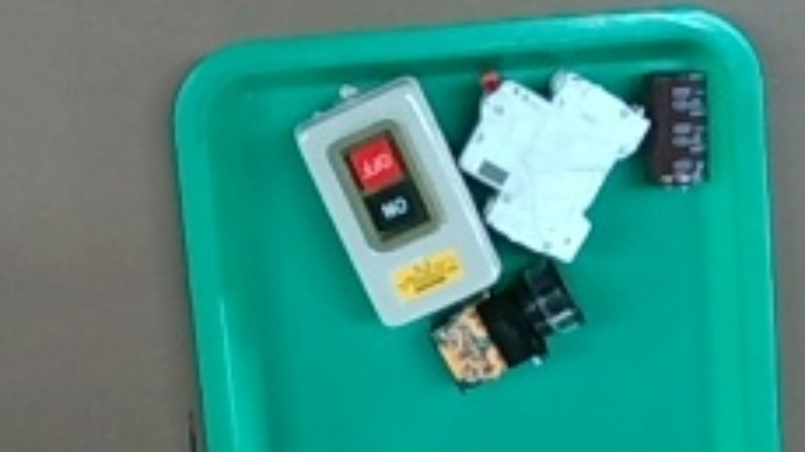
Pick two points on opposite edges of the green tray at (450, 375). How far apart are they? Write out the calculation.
True size ≈ 26.2 cm
Edges: (206, 395), (775, 349)
Size in pixels = √((775 - 206)² + (395 - 349)²) = 571 px
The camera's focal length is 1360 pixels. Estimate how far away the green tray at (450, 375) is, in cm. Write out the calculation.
Distance from the camera = focal length · true size / size in pixels = 1360 · 26.2 / 571 = 62.4 cm
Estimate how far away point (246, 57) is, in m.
0.61
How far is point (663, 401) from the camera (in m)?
0.65
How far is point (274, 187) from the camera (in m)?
0.63
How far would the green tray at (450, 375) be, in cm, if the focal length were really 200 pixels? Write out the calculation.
Distance from the camera = focal length · true size / size in pixels = 200 · 26.2 / 571 = 9.2 cm
